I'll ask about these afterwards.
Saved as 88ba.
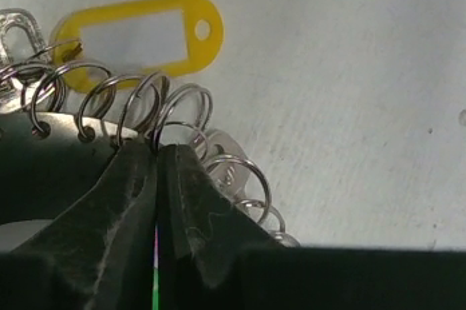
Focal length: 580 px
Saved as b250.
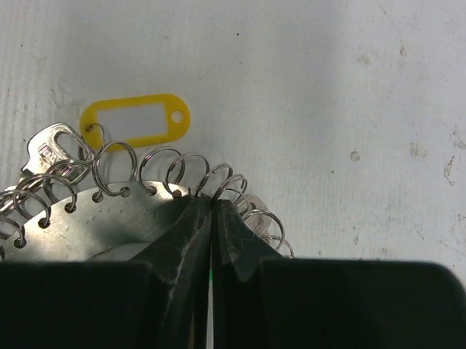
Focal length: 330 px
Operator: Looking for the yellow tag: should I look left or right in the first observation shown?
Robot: left
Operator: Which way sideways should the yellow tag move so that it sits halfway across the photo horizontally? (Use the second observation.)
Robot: right
